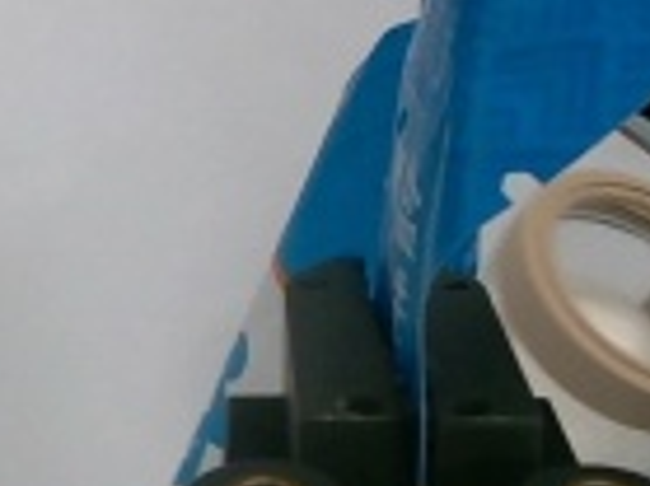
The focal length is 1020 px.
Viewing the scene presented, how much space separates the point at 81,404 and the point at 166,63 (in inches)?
6.35

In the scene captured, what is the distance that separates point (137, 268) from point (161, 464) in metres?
0.074

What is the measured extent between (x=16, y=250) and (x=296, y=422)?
263mm

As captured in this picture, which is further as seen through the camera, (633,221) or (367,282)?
(633,221)

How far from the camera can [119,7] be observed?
0.423 metres

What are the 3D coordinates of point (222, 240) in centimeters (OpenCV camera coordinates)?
(-3.7, 0.0, 36.3)

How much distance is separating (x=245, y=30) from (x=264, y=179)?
84mm

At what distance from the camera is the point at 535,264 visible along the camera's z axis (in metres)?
0.268

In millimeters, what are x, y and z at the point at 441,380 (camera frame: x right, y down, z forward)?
(10, 12, 90)

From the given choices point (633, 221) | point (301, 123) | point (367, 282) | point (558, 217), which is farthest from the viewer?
point (301, 123)

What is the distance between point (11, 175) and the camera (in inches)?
13.73

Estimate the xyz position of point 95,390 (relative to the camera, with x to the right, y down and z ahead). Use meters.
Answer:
(-0.070, 0.045, 0.307)

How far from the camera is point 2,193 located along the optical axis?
1.123 feet

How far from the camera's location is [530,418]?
8.4 centimetres

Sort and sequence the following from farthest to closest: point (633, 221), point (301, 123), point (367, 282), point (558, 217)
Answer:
point (301, 123), point (633, 221), point (558, 217), point (367, 282)

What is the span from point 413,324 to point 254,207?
0.930 feet

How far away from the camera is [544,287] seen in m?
0.265

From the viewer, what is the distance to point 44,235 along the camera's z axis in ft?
1.106

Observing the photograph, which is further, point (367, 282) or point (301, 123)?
point (301, 123)

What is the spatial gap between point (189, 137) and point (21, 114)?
61 millimetres

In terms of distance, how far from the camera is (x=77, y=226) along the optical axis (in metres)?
0.345

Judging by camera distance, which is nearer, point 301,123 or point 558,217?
point 558,217

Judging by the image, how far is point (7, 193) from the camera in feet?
1.126
